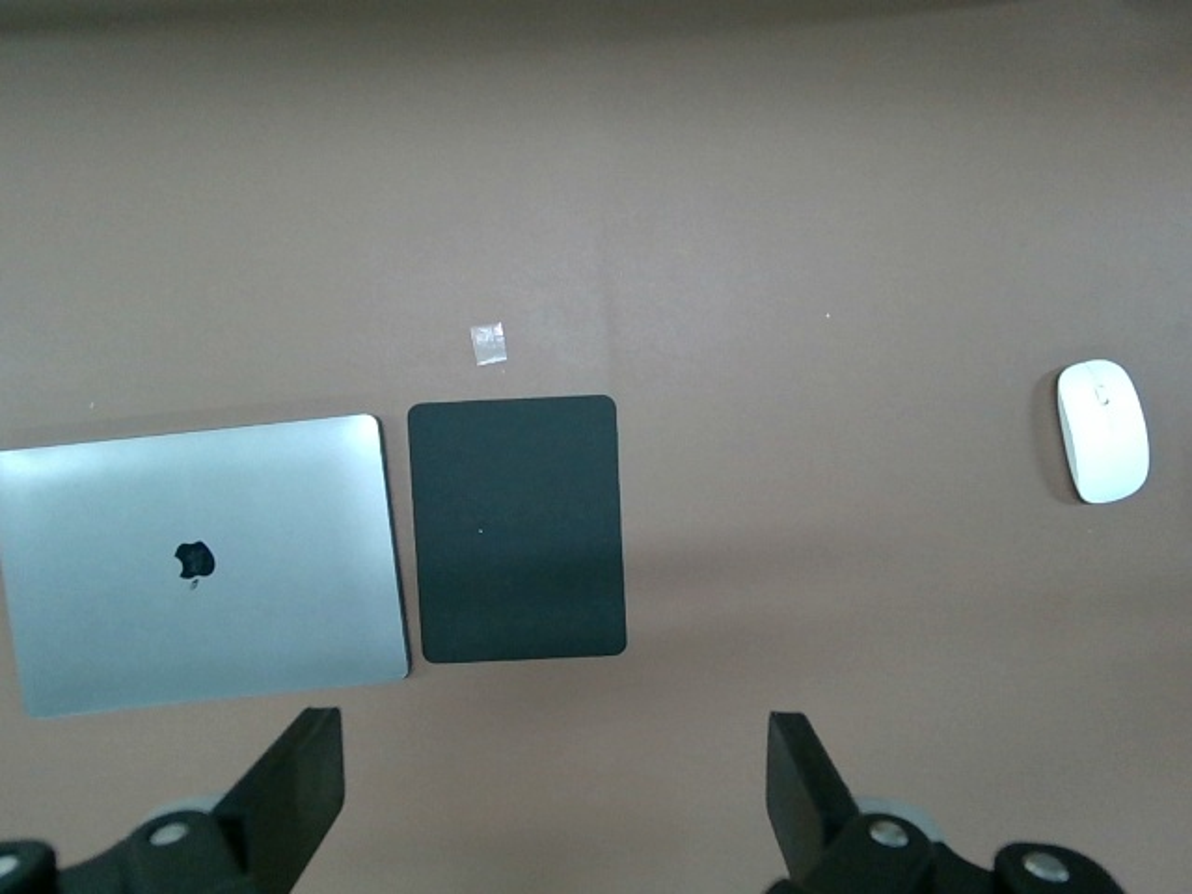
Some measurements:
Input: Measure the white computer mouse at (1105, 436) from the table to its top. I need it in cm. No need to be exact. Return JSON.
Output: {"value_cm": 2}
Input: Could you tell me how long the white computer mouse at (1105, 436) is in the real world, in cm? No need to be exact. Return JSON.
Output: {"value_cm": 11}
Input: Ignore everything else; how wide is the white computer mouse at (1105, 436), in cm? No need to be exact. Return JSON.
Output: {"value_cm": 6}
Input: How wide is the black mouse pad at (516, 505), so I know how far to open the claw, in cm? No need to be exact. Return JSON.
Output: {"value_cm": 16}
